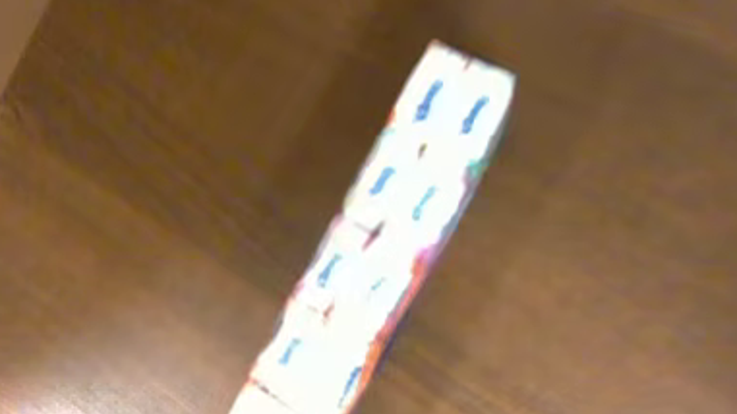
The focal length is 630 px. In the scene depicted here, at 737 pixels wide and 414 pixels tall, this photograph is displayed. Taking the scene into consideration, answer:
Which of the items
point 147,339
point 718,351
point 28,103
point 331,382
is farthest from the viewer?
point 28,103

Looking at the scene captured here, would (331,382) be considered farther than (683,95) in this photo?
No

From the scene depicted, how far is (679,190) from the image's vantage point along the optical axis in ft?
1.290

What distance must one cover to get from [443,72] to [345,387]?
0.182m

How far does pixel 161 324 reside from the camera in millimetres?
444

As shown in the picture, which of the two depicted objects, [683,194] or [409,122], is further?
[683,194]

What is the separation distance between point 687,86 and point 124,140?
0.387 m

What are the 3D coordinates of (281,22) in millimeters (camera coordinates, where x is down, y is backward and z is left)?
(-132, -456, 63)

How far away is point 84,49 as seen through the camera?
48.4 centimetres

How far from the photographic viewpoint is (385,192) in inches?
13.76

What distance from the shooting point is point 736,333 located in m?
0.377

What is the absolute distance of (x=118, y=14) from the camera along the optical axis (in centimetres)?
48.1

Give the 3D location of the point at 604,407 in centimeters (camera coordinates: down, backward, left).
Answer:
(12.3, -38.4, -14.4)

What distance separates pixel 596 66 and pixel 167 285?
12.88 inches

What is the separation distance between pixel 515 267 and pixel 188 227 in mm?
229

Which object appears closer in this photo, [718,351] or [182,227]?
[718,351]

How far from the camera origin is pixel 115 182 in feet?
1.524

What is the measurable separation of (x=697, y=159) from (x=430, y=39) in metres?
0.184

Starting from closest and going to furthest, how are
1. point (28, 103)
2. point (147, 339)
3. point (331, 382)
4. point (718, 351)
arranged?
1. point (331, 382)
2. point (718, 351)
3. point (147, 339)
4. point (28, 103)

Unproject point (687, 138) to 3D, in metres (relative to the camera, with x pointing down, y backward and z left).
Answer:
(-0.042, -0.396, -0.195)

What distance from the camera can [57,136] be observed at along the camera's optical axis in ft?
1.571

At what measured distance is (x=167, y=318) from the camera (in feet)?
1.455

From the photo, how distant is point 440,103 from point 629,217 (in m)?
0.146
